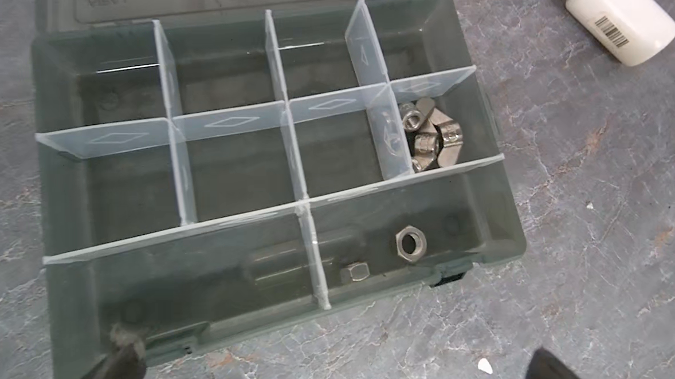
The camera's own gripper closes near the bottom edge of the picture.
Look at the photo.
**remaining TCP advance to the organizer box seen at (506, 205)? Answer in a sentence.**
Along the gripper's pointing direction, the organizer box lies ahead of the fingertips by 168 millimetres.

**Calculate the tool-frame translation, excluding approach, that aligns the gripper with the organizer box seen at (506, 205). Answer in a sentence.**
It's 128 millimetres right and 73 millimetres down in the gripper's frame.

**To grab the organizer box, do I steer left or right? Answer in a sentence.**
With respect to the fingers, the organizer box is located on the right.

